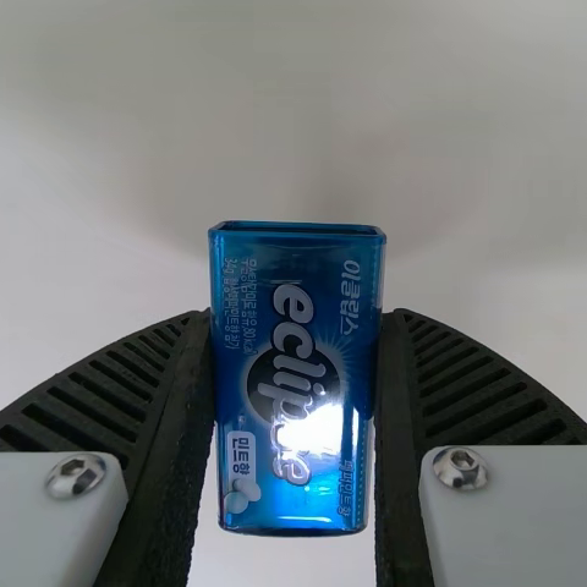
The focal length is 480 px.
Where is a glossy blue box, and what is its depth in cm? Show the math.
Location: (295, 286)
Edge pixels: (297, 224), (297, 533)
Size in pixels = 533 - 224 = 309 px
Physical size: about 7.2 cm
Depth = focal length * physical size / size in pixels = 480 * 7.2 / 309 = 11.2 cm
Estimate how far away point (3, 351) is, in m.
0.17
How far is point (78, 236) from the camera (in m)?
0.16
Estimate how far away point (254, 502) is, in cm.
11.2
